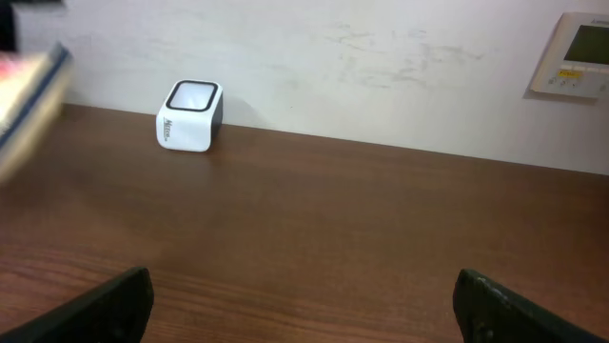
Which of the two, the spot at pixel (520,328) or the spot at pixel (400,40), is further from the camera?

The spot at pixel (400,40)

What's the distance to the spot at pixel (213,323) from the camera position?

26.0 cm

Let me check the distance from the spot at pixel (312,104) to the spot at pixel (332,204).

25.2 cm

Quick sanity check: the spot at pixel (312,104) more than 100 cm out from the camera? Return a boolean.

False

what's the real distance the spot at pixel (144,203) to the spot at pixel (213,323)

20.2 cm

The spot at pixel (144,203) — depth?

39.1 cm

